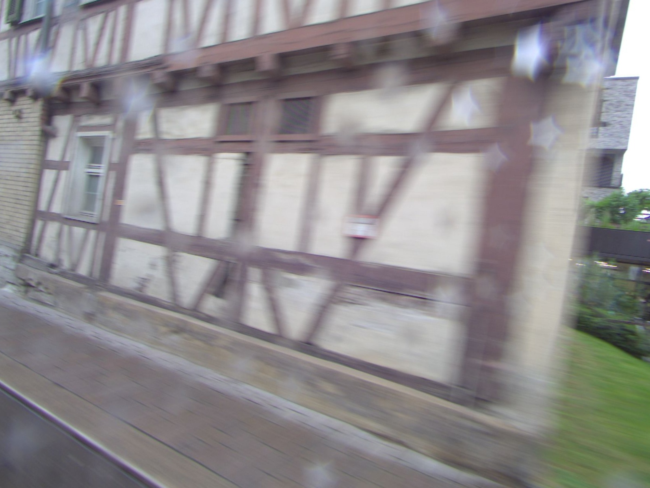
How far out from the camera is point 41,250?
6899 millimetres

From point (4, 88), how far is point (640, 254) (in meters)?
23.8

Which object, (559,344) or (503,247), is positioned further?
(503,247)

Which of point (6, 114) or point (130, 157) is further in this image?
point (6, 114)

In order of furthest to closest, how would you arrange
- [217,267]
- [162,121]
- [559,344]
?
[162,121], [217,267], [559,344]

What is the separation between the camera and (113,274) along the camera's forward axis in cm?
558

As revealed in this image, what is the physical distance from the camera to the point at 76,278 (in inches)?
240

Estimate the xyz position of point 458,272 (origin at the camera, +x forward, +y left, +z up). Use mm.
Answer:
(3172, -1067, -217)

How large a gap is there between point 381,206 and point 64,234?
5475 millimetres

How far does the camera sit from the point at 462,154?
10.6 feet

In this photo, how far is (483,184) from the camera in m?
3.13

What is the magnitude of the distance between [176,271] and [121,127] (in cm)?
245

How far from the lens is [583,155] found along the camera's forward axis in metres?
2.79

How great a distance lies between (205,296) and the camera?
462 cm

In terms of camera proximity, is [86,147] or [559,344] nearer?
[559,344]

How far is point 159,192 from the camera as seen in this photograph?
17.3ft

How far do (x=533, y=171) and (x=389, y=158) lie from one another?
1.18 metres

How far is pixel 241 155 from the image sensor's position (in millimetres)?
4588

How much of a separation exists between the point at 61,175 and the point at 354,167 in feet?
17.9

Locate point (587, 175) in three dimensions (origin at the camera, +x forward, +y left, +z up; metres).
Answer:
(2.74, -1.83, 0.46)

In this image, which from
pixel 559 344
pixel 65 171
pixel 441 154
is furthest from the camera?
pixel 65 171

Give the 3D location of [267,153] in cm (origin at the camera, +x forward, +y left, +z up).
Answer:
(438, 62, 94)

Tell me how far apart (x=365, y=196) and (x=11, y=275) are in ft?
22.4
